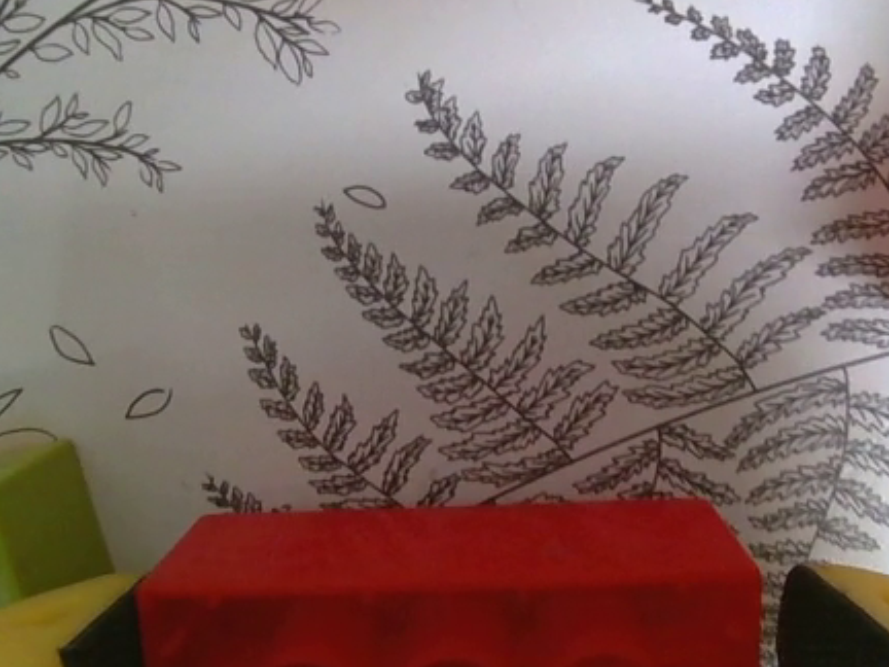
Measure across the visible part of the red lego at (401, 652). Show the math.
True span ≈ 6.2 cm
Opposite edges: (145, 652), (758, 652)
Apparent span = 758 − 145 = 613 px
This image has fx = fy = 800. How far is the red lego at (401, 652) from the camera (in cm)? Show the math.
Distance from the camera = focal length × true span / apparent span = 800 × 6.2 / 613 = 8.1 cm
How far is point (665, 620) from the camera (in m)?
0.08
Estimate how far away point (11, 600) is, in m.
0.09
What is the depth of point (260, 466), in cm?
10.4
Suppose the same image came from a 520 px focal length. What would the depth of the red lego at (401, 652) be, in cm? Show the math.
Distance from the camera = focal length × true span / apparent span = 520 × 6.2 / 613 = 5.3 cm
